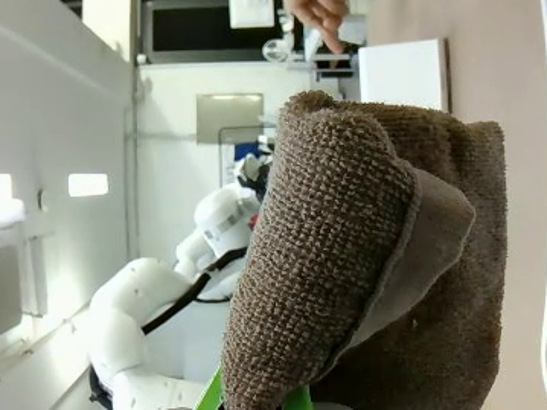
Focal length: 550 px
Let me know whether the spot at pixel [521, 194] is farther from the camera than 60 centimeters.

no

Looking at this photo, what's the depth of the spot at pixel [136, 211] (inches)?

The spot at pixel [136, 211] appears at a camera distance of 227.5 inches.

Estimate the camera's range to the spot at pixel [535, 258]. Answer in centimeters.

The estimated depth of the spot at pixel [535, 258] from the camera is 44.3 centimeters.

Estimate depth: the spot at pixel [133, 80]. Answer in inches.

The camera is separated from the spot at pixel [133, 80] by 223.2 inches.

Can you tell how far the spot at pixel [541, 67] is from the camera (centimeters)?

The range from the camera to the spot at pixel [541, 67] is 41.9 centimeters.

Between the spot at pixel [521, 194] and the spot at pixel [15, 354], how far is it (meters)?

From the spot at pixel [15, 354] to the spot at pixel [521, 194] it is 3.351 meters.

